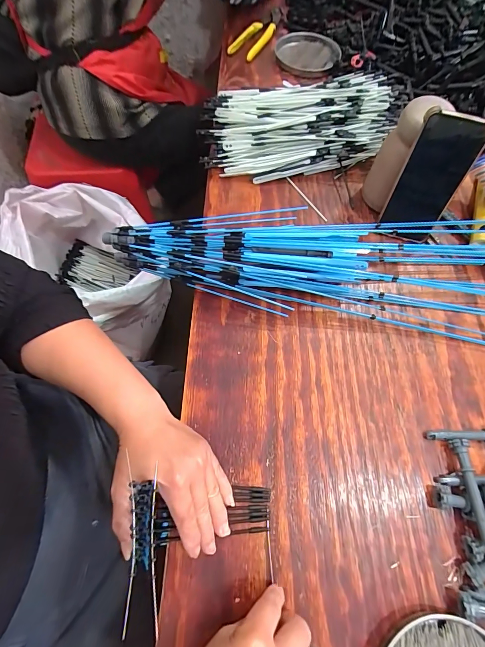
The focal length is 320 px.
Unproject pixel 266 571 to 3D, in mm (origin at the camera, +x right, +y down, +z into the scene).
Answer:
(25, 234, 310)

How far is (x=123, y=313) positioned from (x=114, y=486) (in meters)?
0.528

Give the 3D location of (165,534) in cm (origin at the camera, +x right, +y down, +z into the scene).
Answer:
(-7.3, 20.3, 32.3)

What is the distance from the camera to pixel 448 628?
27.9 cm

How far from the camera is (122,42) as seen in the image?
26.45 inches

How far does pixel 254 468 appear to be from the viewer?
0.346m

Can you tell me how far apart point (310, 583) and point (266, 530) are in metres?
0.060

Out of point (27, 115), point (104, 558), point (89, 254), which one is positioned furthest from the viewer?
point (27, 115)

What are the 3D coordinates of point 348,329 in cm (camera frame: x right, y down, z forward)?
(13.9, 0.7, 40.7)

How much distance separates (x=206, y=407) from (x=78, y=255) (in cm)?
80.4

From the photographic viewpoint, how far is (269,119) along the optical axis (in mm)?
480

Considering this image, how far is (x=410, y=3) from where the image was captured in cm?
70.9

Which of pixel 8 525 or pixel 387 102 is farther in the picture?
pixel 387 102

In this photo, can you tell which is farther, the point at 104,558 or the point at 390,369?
the point at 104,558

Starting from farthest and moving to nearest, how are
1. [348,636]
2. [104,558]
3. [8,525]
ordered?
[104,558] > [348,636] > [8,525]

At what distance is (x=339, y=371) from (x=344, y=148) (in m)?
0.348

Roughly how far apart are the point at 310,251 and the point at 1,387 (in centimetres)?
31.5

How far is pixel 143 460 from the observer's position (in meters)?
0.294

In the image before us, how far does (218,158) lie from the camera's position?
1.625 ft

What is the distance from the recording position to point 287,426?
1.182 ft

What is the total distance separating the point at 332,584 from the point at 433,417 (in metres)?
0.203

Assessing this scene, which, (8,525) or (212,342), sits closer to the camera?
(8,525)

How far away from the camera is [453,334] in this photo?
39.6cm
